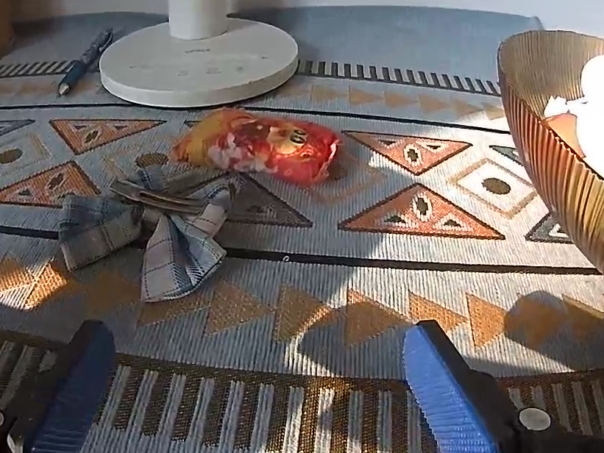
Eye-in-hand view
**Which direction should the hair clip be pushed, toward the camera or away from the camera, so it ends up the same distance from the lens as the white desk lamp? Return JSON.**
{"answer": "away from the camera"}

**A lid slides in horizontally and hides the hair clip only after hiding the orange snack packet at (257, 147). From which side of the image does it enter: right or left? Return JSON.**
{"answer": "right"}

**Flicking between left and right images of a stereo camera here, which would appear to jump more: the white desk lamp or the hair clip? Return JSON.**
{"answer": "the hair clip"}

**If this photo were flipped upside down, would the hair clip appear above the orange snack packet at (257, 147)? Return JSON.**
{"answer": "yes"}

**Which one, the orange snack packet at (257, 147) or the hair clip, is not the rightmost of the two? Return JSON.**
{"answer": "the hair clip"}

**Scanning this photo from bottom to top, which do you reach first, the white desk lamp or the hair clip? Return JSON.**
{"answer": "the hair clip"}

